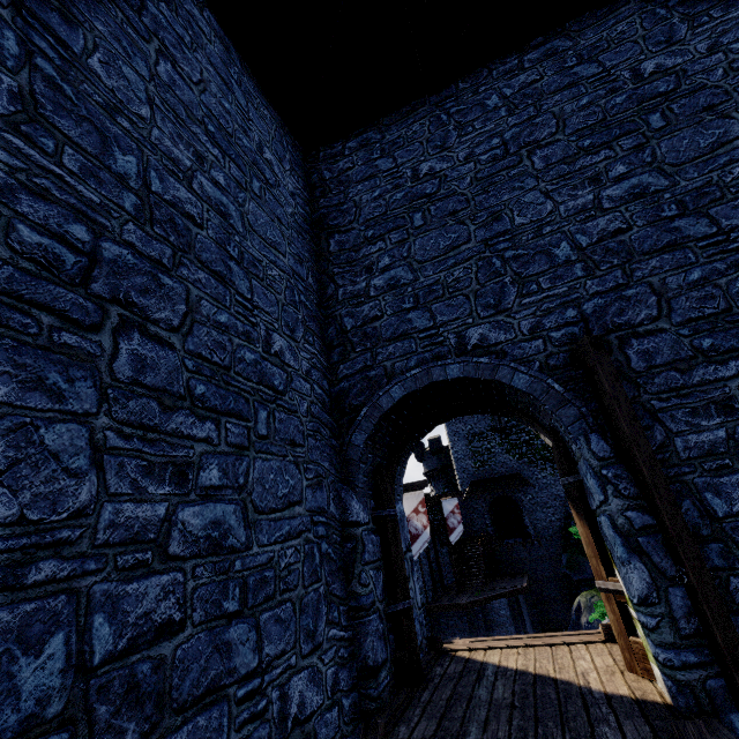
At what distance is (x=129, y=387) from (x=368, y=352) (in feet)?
12.0

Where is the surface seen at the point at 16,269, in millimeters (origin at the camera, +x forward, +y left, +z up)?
(2119, 2023, 573)

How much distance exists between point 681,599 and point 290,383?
4.46 metres

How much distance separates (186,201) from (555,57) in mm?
6741

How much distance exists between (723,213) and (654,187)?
85 cm

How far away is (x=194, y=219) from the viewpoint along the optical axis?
3768 mm

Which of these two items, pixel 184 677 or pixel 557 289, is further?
pixel 557 289

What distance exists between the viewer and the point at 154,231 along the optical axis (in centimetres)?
320

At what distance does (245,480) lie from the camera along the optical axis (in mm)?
3385

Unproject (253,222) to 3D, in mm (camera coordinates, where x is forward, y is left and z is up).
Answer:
(4922, 1546, 1961)

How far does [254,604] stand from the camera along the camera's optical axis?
3068 mm

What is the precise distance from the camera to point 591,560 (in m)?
4.47

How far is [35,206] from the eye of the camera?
232cm

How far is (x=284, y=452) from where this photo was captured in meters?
4.10

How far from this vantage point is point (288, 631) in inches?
132

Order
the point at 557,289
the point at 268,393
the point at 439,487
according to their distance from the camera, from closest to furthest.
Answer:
the point at 268,393, the point at 557,289, the point at 439,487

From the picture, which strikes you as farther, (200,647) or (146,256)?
(146,256)

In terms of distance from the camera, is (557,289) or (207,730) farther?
(557,289)

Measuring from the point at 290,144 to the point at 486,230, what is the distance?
4.32 m

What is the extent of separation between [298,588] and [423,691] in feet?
7.55

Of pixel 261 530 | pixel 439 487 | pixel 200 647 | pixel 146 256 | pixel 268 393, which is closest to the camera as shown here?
pixel 200 647

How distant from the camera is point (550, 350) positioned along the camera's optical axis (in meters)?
4.72

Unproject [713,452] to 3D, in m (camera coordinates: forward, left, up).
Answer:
(3.78, -3.51, -0.84)
